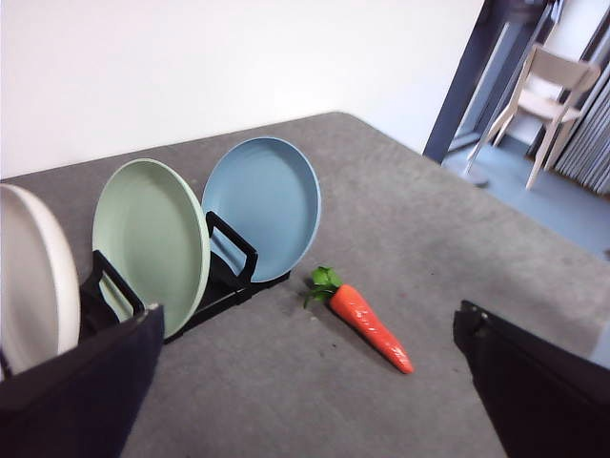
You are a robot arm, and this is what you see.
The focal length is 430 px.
how much do we shift the wrist sideways to center the fingers on the green plate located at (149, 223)
(in inches)
Answer:
7.7 in to the left to line up with the green plate.
What's the forward offset of the green plate from the fingertips along the tool axis (inches)?
Answer:
It's 14.7 in.
